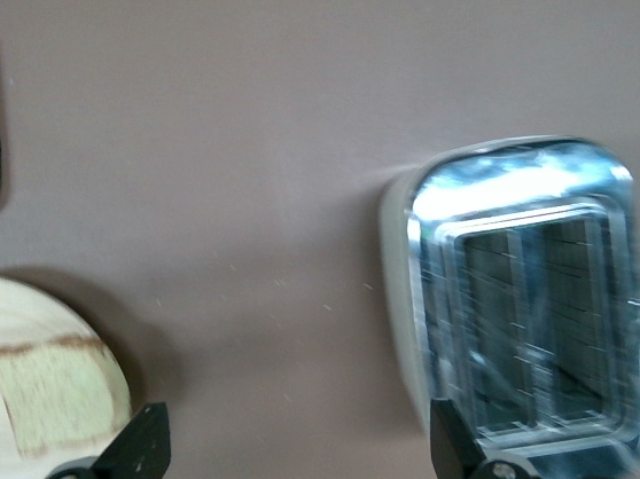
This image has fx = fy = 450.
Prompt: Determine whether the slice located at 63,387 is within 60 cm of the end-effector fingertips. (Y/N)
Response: Y

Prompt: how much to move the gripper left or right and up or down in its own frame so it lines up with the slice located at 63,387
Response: 26.6 cm left, then 12.2 cm down

